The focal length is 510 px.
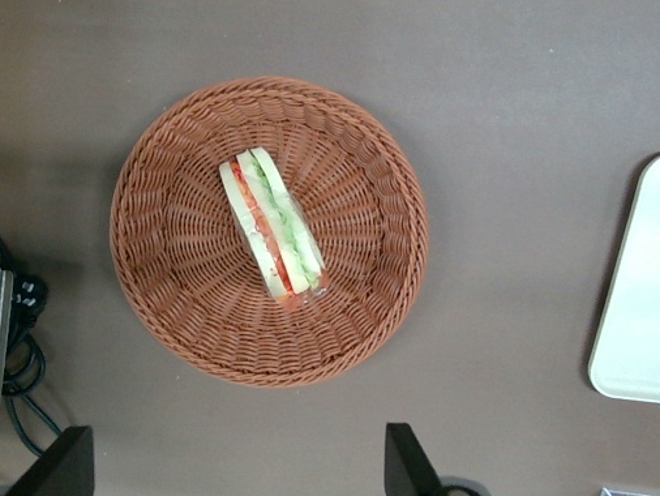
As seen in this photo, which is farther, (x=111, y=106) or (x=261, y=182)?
(x=111, y=106)

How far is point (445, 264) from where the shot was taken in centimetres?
52.8

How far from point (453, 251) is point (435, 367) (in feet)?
0.43

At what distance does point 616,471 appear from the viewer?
1.941 feet

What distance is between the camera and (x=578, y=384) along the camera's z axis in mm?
564

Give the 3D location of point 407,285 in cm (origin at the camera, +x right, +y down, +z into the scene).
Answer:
(7.2, 3.5, 48.0)

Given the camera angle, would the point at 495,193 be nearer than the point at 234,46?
No

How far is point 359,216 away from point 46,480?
0.41m

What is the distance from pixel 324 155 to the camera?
0.48m

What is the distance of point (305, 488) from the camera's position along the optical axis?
23.55 inches

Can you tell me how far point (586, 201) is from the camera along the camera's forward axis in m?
0.51

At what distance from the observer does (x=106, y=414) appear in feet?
1.88

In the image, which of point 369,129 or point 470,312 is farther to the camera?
point 470,312

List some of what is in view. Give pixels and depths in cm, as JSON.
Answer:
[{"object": "basket", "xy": [171, 304], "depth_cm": 50.6}, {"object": "soft sandwich", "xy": [271, 222], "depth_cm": 42.5}]

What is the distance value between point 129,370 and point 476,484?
16.43 inches

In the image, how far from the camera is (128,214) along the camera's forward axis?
0.46 meters

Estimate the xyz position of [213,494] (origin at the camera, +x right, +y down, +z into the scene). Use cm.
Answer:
(-13.8, 29.0, 60.1)

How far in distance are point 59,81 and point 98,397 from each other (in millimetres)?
344
